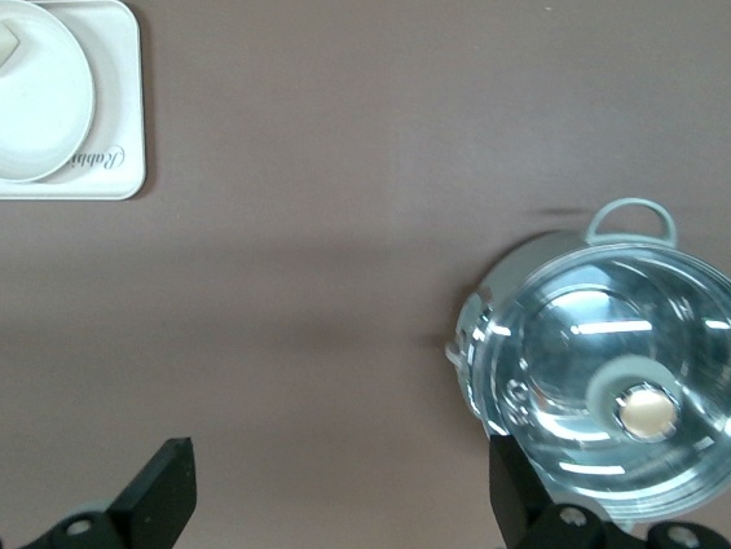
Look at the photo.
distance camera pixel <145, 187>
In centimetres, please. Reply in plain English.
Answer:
Looking through the camera, pixel <145, 187> is about 58.0 cm away.
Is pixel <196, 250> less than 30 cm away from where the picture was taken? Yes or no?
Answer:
no
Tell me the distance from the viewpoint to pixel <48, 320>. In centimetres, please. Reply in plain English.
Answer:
The depth of pixel <48, 320> is 62.0 cm.
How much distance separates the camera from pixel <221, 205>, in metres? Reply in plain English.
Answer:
From the lens, pixel <221, 205> is about 0.572 m away.
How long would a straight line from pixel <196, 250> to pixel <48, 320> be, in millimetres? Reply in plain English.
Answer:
A straight line from pixel <196, 250> to pixel <48, 320> would be 214 mm long.
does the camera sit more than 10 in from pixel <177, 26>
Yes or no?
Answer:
yes
